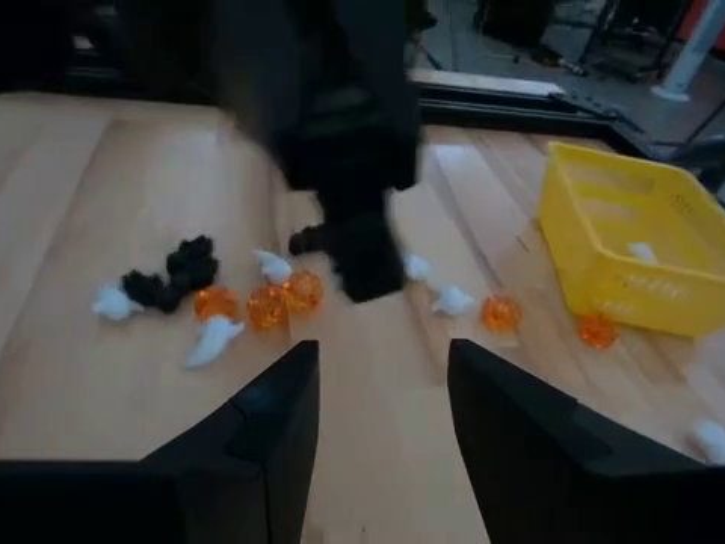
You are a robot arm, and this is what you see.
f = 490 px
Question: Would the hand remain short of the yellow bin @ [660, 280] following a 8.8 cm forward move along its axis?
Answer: yep

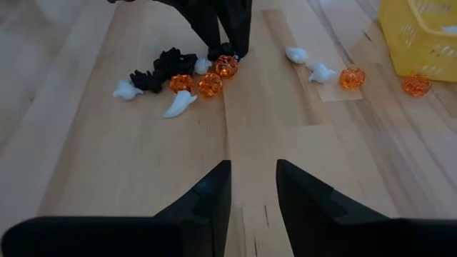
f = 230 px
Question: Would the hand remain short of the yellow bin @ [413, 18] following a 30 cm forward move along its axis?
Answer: nope

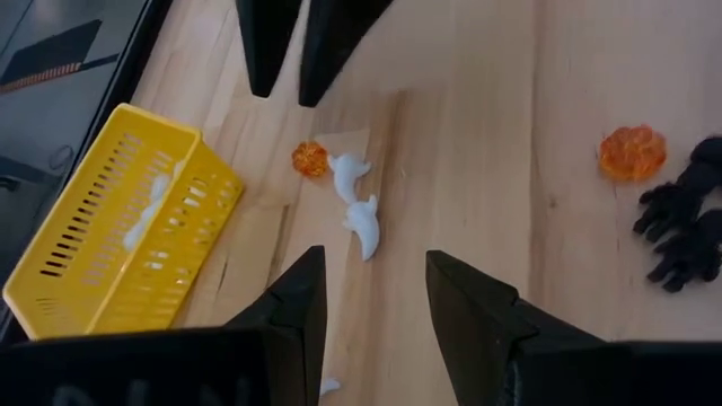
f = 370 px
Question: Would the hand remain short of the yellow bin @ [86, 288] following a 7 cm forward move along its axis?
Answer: yep

